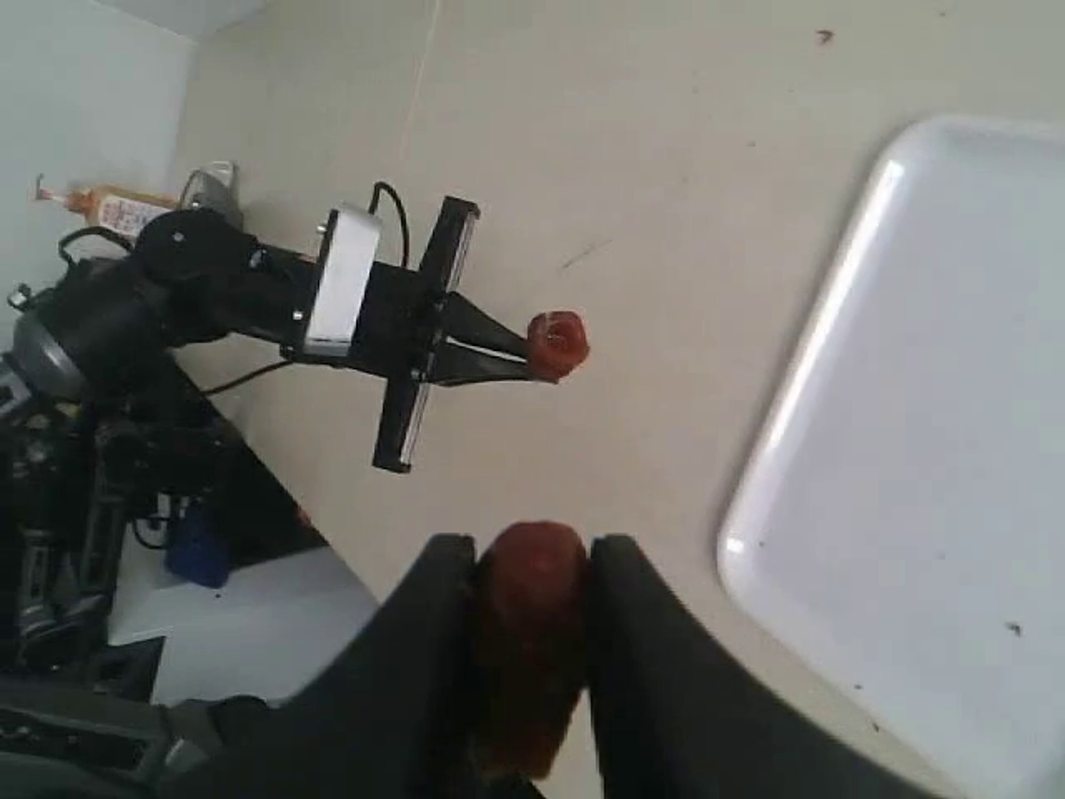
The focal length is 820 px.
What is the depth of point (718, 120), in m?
0.524
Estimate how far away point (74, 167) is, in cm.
197.0
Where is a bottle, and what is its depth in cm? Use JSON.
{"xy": [117, 208], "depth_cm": 146.6}
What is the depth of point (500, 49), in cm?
76.8
